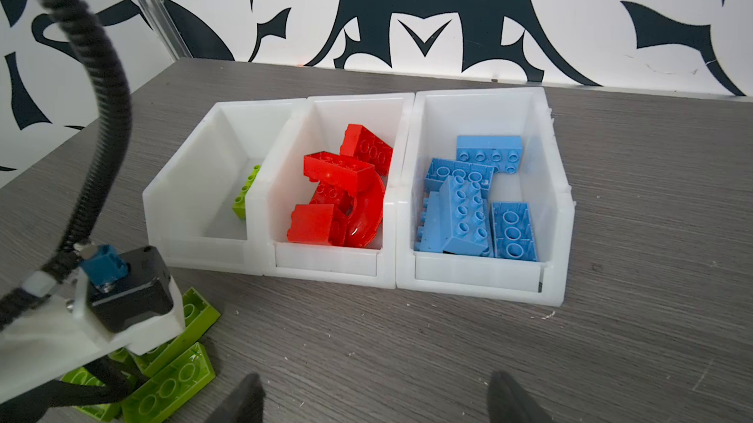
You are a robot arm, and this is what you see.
Q1. Report the longest visible dimension of the container seen at (327,263).
A1. About 14.2 in.

Q2. Tell me how wide the container seen at (327,263) is.
A2. About 7.2 in.

Q3. What's the distance from my viewpoint to the container seen at (327,263)?
A3. About 10.4 in.

